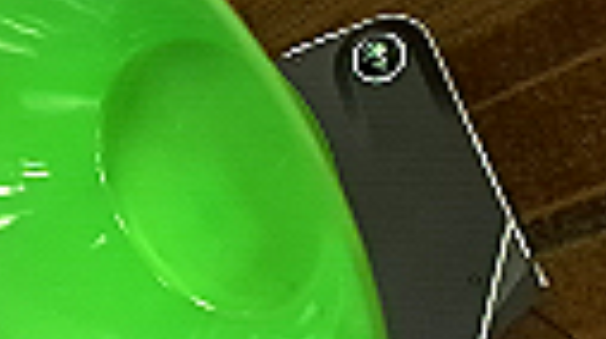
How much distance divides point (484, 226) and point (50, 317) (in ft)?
1.140

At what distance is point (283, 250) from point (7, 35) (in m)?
0.128

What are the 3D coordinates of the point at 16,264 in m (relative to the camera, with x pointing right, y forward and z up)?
(-0.118, 0.169, -0.039)

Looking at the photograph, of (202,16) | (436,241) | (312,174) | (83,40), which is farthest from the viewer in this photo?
(436,241)

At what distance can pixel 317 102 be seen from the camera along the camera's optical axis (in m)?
0.479

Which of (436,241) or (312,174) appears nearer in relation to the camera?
(312,174)

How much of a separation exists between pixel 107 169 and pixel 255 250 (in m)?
0.073

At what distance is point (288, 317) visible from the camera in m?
0.157

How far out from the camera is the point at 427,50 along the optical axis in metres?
0.457

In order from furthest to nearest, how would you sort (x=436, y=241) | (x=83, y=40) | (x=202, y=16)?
(x=436, y=241) → (x=83, y=40) → (x=202, y=16)

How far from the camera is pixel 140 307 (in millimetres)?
176

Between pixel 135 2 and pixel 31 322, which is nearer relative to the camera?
pixel 135 2

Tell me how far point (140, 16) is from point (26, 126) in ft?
0.236

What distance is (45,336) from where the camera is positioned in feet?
0.547

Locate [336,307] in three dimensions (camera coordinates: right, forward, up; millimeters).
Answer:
(10, 129, -42)

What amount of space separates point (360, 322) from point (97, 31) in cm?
13.0

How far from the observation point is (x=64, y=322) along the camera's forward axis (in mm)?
168

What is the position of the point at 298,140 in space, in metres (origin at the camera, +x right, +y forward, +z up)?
(-0.001, 0.095, 0.006)

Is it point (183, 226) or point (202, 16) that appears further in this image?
point (183, 226)

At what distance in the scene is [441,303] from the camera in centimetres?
38.5

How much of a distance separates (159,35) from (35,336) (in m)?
0.131

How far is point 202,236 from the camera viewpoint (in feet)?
0.558

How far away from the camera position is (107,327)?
17.1 cm
